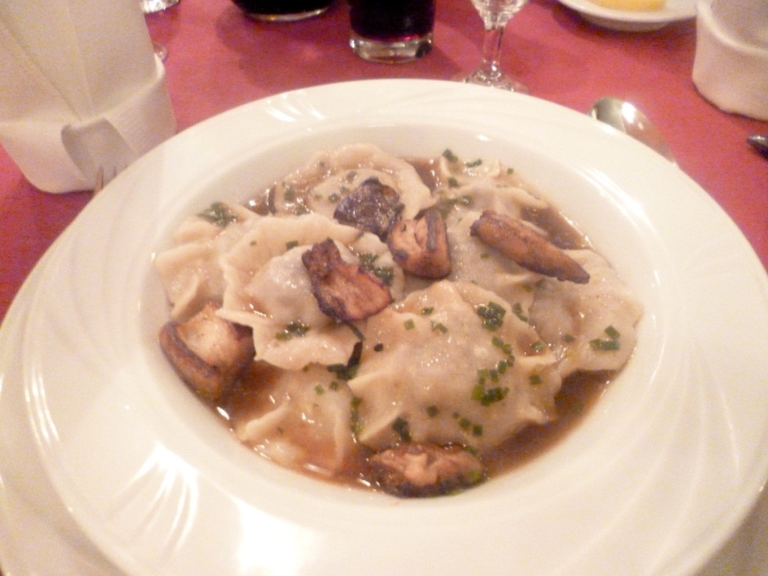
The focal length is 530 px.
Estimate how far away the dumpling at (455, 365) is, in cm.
19.5
